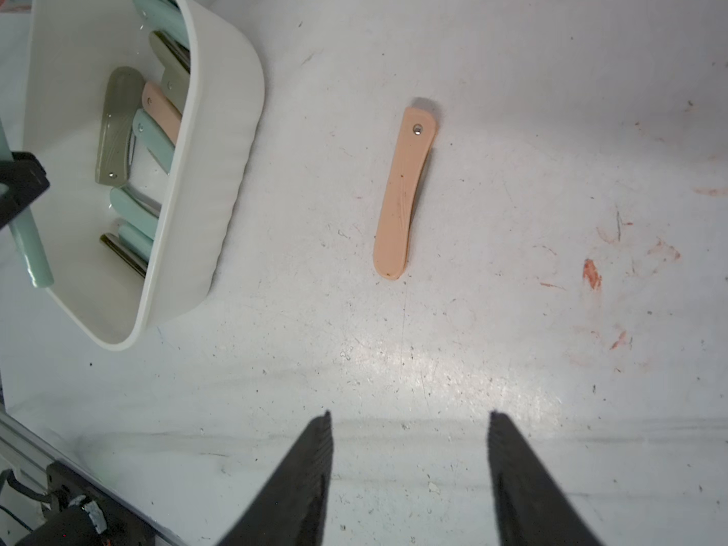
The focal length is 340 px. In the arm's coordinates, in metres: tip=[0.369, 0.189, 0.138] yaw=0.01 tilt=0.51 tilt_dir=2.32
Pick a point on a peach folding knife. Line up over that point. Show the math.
Peach folding knife: at (403, 192)
Going straight down, the gripper lands at: (479, 310)
Gap right in the image ≈ -0.045 m
Gap up in the image ≈ 0.065 m
Image right, in the arm's axes = (cos(yaw), sin(yaw)) = (cos(0.01), sin(0.01)) = (1.000, 0.010)
Image up, in the arm's axes = (-sin(yaw), cos(yaw)) = (-0.010, 1.000)
Move = gap right × image right + gap up × image up = -0.045 × (1.000, 0.010) + 0.065 × (-0.010, 1.000) = (-0.046, 0.065) m
Goal = tip + move = (0.369, 0.189) + (-0.046, 0.065) = (0.323, 0.254) m
Length of the move = √((-0.046)² + 0.065²) = 0.080 m
Lined up already (within 0.02 m)? 0.080 ≥ 0.02, so no
